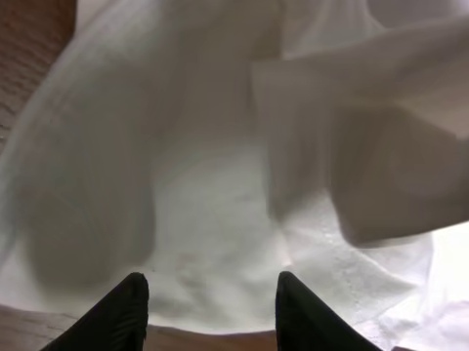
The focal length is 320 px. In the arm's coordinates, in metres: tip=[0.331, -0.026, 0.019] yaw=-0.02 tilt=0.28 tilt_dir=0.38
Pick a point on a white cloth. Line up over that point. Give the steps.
White cloth: at (191, 170)
Going straight down, the gripper lands at: (185, 239)
Gap right in the image ≈ 0.002 m
Gap up in the image ≈ 0.028 m
Image right, in the arm's axes = (cos(yaw), sin(yaw)) = (cos(-0.02), sin(-0.02)) = (1.000, -0.020)
Image up, in the arm's axes = (-sin(yaw), cos(yaw)) = (0.020, 1.000)
Move = gap right × image right + gap up × image up = 0.002 × (1.000, -0.020) + 0.028 × (0.020, 1.000) = (0.003, 0.028) m
Goal = tip + move = (0.331, -0.026) + (0.003, 0.028) = (0.334, 0.002) m
Distance to move = √(0.003² + 0.028²) = 0.028 m
Lined up to begin with (within 0.02 m)? 0.028 ≥ 0.02, so no
